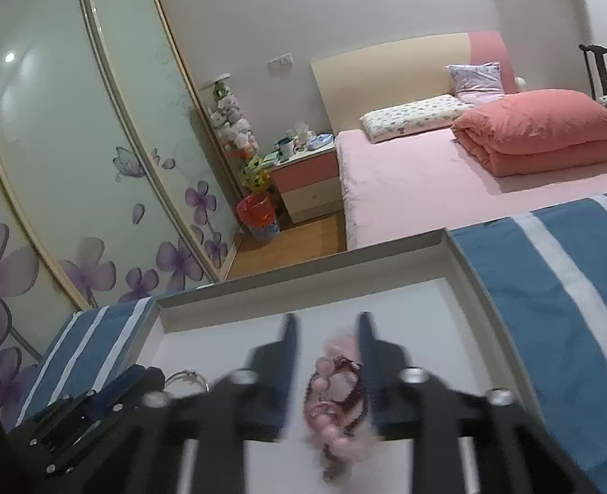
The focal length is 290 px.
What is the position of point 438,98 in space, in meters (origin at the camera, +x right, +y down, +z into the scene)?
(0.873, -0.991, 1.588)

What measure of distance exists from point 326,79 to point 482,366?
6.516 ft

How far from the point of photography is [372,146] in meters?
1.490

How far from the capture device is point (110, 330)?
1.193 ft

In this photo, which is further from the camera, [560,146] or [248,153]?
[248,153]

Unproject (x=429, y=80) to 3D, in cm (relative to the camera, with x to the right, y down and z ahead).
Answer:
(83.5, -114.7, 160.6)

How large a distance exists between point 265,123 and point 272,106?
0.452 feet

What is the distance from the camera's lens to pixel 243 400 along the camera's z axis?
70mm

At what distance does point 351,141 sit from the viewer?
1.697 m

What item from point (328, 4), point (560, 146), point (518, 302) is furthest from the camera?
point (328, 4)

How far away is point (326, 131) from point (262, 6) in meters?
1.083

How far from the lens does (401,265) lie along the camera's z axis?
24.3 centimetres

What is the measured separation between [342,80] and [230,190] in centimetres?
116.1

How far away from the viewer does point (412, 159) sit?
1.204m

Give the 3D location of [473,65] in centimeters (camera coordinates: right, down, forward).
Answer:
(114.5, -128.2, 146.6)

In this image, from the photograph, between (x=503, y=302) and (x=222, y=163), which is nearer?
(x=503, y=302)

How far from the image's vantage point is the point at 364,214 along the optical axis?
3.203 ft

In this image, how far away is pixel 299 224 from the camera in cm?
203.6

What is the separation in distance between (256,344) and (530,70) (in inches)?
102.36

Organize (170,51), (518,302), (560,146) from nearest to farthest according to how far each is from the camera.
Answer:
(518,302)
(560,146)
(170,51)

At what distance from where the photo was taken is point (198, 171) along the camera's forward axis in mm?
1796

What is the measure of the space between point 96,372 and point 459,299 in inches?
16.97

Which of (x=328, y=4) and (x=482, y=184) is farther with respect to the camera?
(x=328, y=4)
